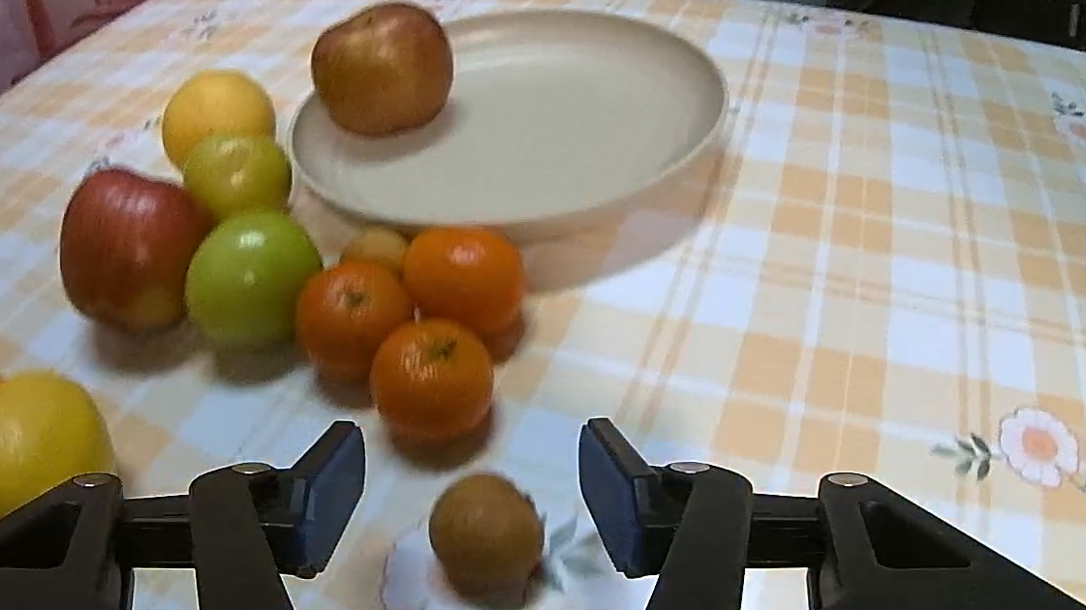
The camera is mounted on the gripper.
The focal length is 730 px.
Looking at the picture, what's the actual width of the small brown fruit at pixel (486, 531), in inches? Somewhere near 1.1 inches.
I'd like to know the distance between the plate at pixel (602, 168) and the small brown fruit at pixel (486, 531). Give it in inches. Approximately 7.0 inches.
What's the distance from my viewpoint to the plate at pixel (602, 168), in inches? 11.8 inches or so.
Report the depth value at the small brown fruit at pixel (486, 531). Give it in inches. Maybe 6.4 inches.
